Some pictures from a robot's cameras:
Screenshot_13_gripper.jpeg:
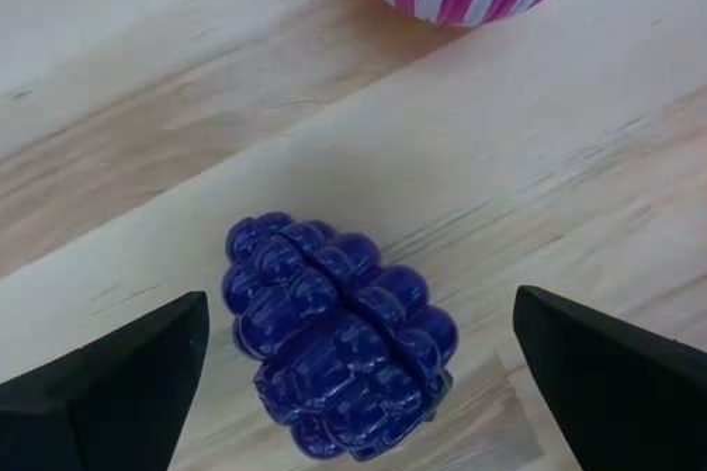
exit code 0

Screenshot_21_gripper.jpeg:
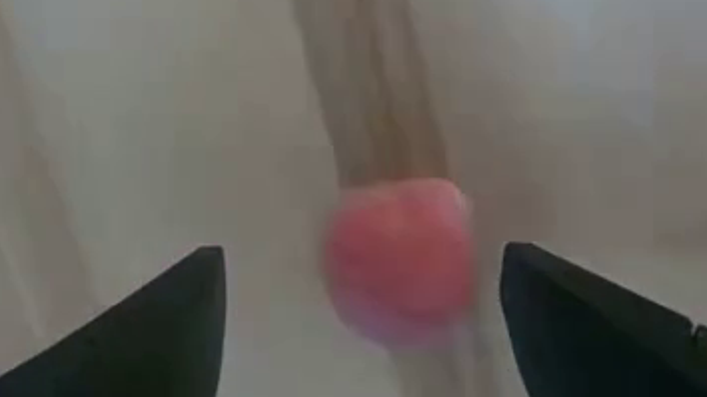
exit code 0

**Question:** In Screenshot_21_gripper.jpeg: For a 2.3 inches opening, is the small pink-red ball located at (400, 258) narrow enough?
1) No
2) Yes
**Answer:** 2) Yes

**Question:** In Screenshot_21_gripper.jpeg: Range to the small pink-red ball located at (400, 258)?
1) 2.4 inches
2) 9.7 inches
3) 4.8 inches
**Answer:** 3) 4.8 inches

